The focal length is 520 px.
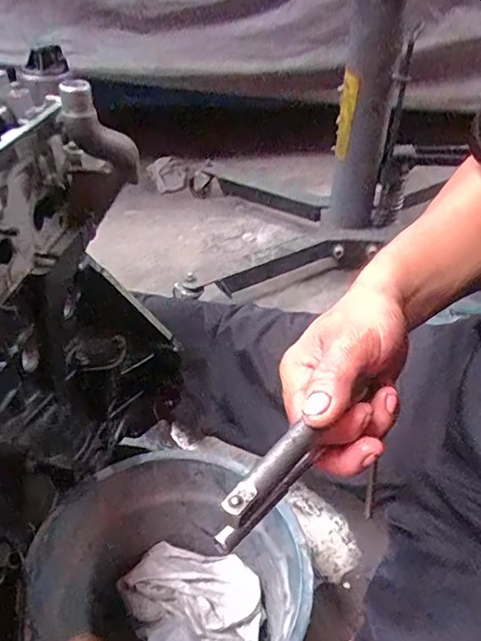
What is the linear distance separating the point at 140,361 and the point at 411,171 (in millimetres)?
878

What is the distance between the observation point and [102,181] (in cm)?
63.8

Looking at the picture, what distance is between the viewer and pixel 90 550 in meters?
0.574

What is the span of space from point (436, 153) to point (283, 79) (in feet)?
2.277

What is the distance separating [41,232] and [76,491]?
0.277 m

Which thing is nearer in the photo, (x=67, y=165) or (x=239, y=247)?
(x=67, y=165)

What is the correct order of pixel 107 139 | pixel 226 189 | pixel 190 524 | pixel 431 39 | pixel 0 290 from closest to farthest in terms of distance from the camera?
pixel 0 290 → pixel 107 139 → pixel 190 524 → pixel 431 39 → pixel 226 189

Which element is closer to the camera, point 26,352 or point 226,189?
point 26,352

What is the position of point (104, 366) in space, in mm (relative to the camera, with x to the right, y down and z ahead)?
(-171, 58, 653)

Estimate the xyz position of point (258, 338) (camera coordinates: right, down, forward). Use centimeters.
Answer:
(2.4, 2.5, 71.0)

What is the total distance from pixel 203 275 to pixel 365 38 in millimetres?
581

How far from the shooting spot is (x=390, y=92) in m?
1.139

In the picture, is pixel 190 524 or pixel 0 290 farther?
pixel 190 524

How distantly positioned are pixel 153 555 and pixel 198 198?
116.9 cm

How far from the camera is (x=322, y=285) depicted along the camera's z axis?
1.264m

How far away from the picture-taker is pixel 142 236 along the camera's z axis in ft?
4.495

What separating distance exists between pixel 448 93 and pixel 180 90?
816 mm

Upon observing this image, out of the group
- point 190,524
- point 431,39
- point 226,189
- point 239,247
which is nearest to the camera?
point 190,524

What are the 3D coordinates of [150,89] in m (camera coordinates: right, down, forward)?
(-0.254, -0.647, 1.517)

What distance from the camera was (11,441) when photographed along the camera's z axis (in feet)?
1.725

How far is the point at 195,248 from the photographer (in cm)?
139.6

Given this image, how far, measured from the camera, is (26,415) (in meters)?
0.554

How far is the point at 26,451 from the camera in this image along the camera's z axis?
0.549m
